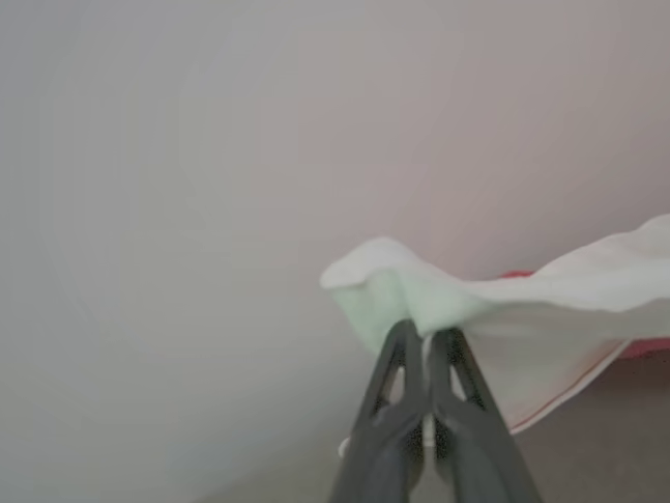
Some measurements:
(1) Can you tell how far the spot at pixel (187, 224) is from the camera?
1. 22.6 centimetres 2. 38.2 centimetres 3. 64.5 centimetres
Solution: 2
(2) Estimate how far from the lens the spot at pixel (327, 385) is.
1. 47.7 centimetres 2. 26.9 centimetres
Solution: 1
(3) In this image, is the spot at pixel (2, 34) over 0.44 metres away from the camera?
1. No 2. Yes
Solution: 1
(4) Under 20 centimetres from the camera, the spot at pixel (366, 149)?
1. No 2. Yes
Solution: 1
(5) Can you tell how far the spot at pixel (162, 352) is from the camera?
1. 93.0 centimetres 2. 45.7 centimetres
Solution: 2
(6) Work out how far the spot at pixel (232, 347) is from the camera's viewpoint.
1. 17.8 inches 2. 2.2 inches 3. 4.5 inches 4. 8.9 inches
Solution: 1
